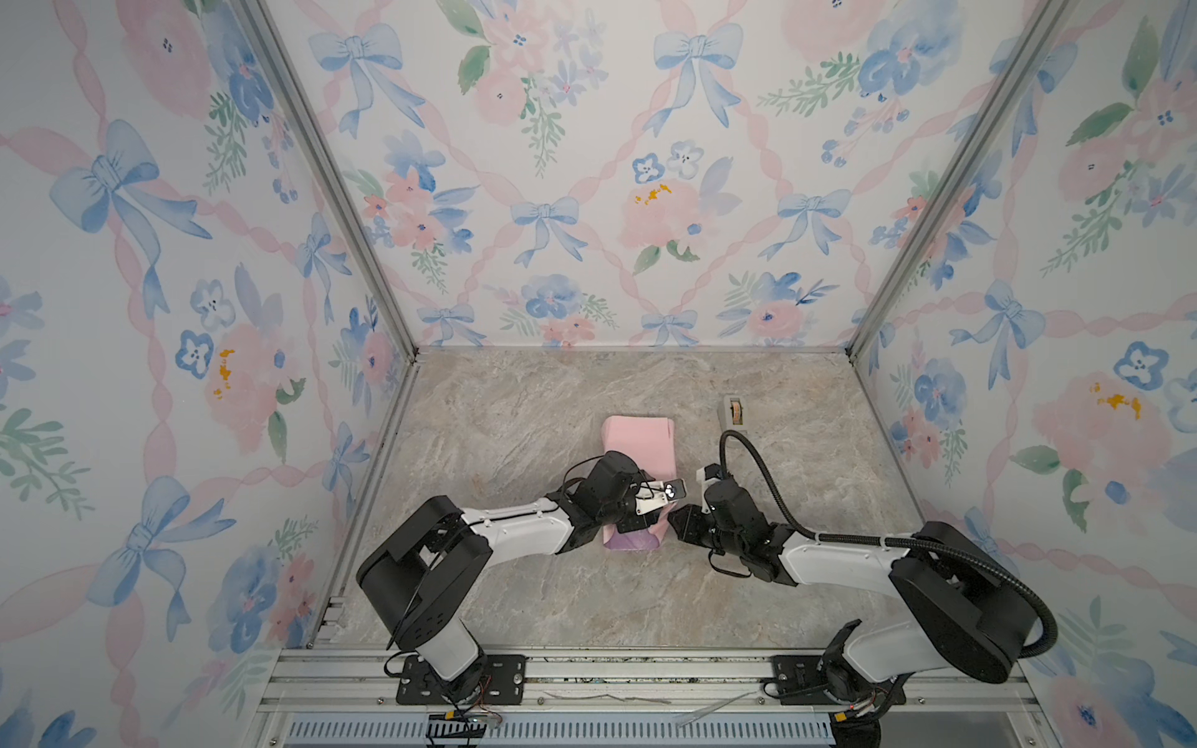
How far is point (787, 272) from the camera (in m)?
1.111
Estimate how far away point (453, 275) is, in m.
1.108
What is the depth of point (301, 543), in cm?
82.8
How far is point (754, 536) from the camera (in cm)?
71.1
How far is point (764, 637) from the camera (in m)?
0.805
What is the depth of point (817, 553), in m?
0.595
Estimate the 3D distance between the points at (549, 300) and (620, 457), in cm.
57.8
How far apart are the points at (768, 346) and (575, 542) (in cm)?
87.7
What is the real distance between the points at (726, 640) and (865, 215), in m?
0.907
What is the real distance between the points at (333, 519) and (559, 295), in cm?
69.9
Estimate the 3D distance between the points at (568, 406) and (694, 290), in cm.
42.1
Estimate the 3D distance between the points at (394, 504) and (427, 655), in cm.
46.5
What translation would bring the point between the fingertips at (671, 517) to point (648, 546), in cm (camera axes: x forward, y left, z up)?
-0.6, 4.7, -5.5
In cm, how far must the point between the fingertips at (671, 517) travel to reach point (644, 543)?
7.4
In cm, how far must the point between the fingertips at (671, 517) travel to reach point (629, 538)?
9.4
